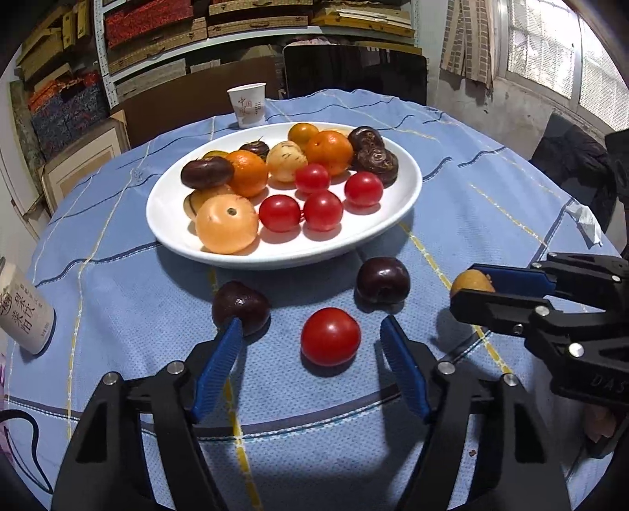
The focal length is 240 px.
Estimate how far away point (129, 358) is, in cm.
11.7
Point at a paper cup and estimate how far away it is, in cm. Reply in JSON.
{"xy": [248, 105], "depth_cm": 36.8}
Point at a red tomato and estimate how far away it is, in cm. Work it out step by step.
Position in the image: (330, 336)
Edge pixels: (303, 325), (357, 352)
Size in the image = √((357 - 303)² + (352 - 325)²) = 60 px
Physical size ≈ 3.0 cm
Distance = focal length · physical size / size in the image = 240 · 3.0 / 60 = 12.0 cm
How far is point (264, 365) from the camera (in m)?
0.12
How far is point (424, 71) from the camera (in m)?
1.14
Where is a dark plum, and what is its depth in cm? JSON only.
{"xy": [241, 307], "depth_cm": 12.5}
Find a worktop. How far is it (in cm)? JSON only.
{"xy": [491, 204], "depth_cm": 21.6}
